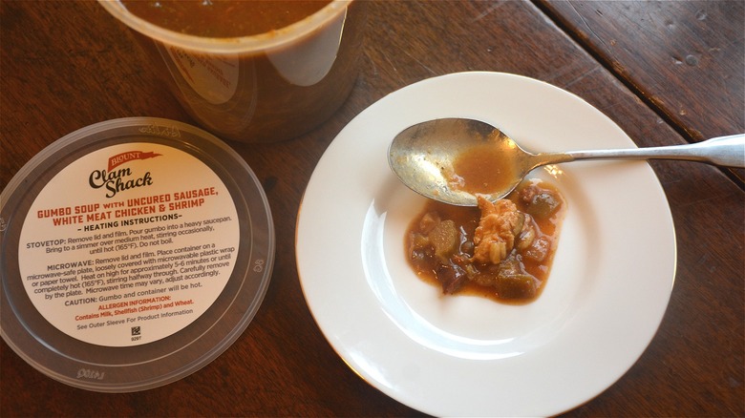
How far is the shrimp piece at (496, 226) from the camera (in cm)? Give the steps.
Edges: (499, 199), (499, 263)
Actual size: about 2.7 cm
Size in pixels = 263 - 199 = 64 px
Focal length: about 670 px
Distance from the camera = focal length * actual size / size in pixels = 670 * 2.7 / 64 = 28.3 cm
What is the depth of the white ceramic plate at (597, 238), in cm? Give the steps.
Edges: (295, 246), (677, 246)
Actual size: about 15.6 cm
Size in pixels = 677 - 295 = 382 px
Distance from the camera = focal length * actual size / size in pixels = 670 * 15.6 / 382 = 27.4 cm
